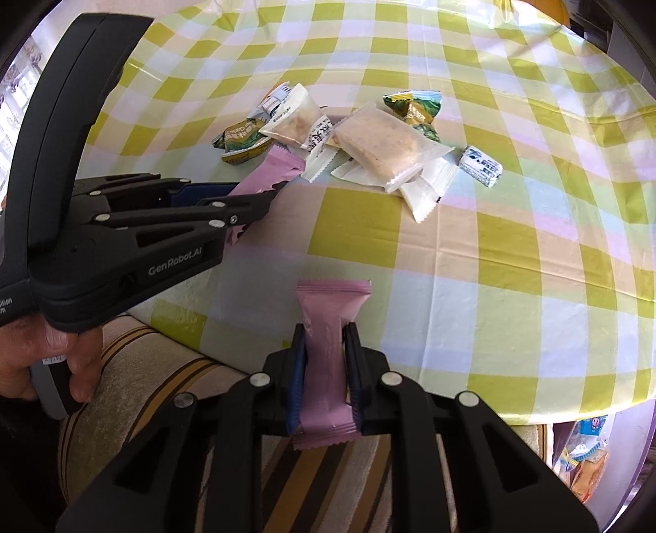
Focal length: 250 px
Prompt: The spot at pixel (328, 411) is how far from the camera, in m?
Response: 0.093 m, roughly.

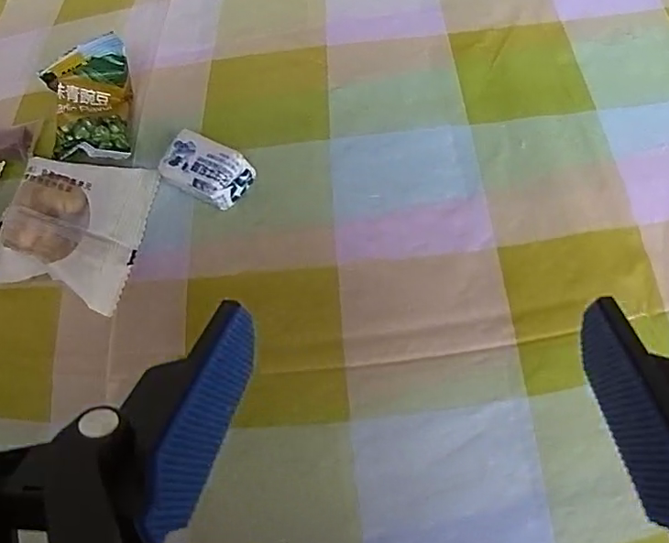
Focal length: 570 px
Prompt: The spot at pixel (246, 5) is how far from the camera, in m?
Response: 0.268 m, roughly.

